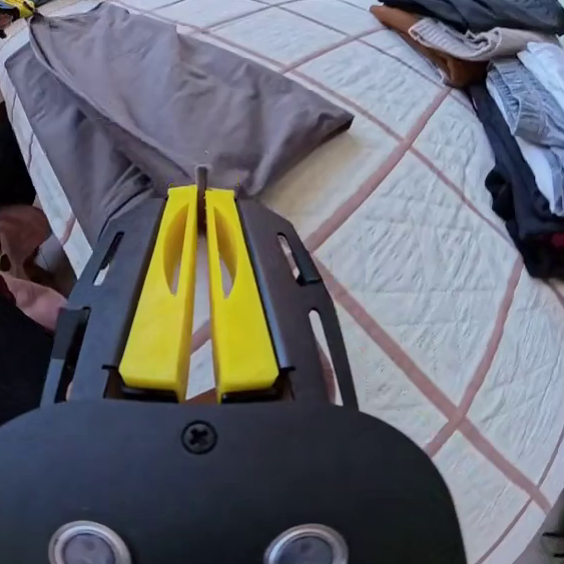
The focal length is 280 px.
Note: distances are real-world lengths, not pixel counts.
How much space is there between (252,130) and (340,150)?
0.085 meters

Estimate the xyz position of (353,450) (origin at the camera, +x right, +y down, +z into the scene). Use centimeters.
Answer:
(1.6, 3.5, 5.4)

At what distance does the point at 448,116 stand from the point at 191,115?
0.328 meters

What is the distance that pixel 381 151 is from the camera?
10.16 inches

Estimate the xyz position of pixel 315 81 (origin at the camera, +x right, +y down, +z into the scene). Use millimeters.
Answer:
(53, -232, 283)

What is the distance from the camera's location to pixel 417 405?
0.608 ft

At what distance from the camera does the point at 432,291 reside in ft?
0.705

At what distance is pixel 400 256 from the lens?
220 mm

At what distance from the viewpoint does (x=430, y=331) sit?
20.4cm

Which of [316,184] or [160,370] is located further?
[316,184]

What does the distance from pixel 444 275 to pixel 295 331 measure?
0.198 m

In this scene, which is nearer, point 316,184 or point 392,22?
point 316,184

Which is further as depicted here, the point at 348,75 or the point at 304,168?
the point at 348,75

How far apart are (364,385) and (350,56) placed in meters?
0.404

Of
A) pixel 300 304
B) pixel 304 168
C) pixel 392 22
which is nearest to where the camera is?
pixel 300 304

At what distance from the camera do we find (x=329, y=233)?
0.713ft

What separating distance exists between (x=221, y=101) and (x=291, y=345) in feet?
0.860

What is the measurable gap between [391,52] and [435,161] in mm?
240

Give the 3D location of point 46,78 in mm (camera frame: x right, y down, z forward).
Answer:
(-321, -282, 227)

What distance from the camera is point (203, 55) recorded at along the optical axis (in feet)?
0.869

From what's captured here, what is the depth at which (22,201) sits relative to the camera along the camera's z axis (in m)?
0.453

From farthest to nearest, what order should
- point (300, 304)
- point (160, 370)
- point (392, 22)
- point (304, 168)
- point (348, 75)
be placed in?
1. point (392, 22)
2. point (348, 75)
3. point (304, 168)
4. point (300, 304)
5. point (160, 370)

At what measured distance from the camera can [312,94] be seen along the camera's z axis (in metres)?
0.254
